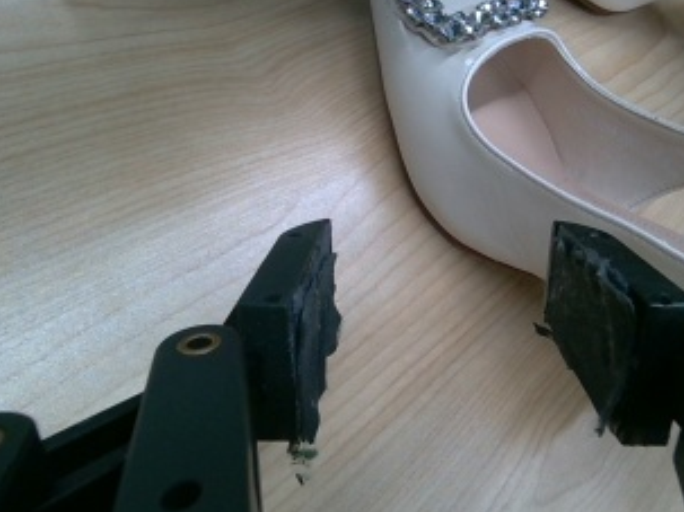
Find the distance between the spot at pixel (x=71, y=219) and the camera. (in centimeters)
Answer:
14.4 cm
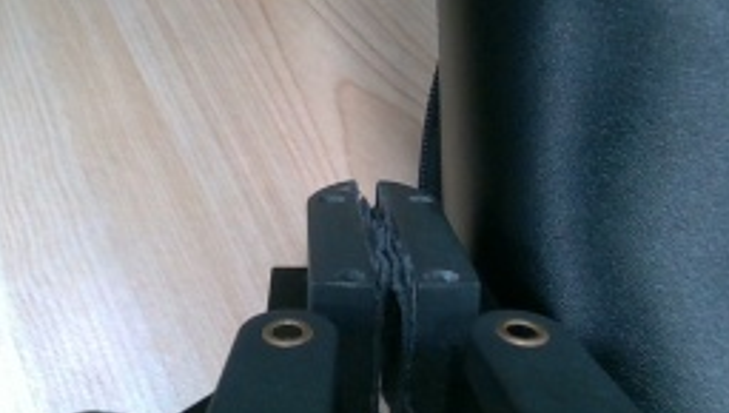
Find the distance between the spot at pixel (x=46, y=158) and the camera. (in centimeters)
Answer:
17.1 cm
